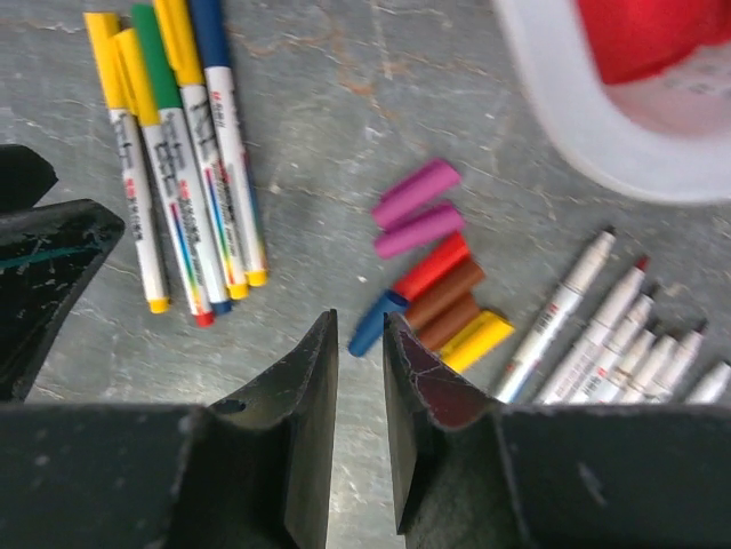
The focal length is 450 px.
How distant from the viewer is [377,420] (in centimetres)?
24.0

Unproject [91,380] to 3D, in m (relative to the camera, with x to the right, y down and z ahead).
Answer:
(-0.158, 0.060, 0.256)

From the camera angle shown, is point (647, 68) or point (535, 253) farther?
point (535, 253)

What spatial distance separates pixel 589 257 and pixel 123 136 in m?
0.220

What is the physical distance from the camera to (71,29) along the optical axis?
0.204 m

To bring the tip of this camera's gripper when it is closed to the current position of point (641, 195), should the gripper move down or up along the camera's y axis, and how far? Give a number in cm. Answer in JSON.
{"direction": "up", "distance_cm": 3.5}

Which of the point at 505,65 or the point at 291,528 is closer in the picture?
the point at 291,528

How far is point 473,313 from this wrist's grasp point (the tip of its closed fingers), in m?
0.077

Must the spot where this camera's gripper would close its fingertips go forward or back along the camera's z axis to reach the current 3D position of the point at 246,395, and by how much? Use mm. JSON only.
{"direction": "back", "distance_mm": 69}

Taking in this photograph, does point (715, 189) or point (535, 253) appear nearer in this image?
point (715, 189)

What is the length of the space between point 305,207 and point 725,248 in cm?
19.0

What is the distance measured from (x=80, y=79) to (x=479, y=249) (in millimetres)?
205

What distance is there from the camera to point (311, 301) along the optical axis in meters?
0.226

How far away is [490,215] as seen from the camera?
0.204m

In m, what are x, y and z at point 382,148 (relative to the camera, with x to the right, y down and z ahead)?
(0.008, -0.058, 0.202)

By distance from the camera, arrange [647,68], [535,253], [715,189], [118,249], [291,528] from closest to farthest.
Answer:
1. [291,528]
2. [715,189]
3. [647,68]
4. [535,253]
5. [118,249]

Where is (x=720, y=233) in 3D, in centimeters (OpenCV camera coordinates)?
(15.6, -1.8, 19.4)

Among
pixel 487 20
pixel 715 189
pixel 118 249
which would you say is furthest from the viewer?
pixel 118 249

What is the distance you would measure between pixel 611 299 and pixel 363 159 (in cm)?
13.0

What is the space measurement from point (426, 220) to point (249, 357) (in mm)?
119

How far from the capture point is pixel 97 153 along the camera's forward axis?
0.717 feet

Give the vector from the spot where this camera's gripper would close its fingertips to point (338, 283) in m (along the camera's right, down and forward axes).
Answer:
(-0.011, -0.013, 0.072)

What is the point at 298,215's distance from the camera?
0.215m

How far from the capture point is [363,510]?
0.844 ft

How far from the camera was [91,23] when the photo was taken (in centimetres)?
19.2

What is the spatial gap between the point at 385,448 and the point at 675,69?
0.210 meters

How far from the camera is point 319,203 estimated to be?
0.695 feet
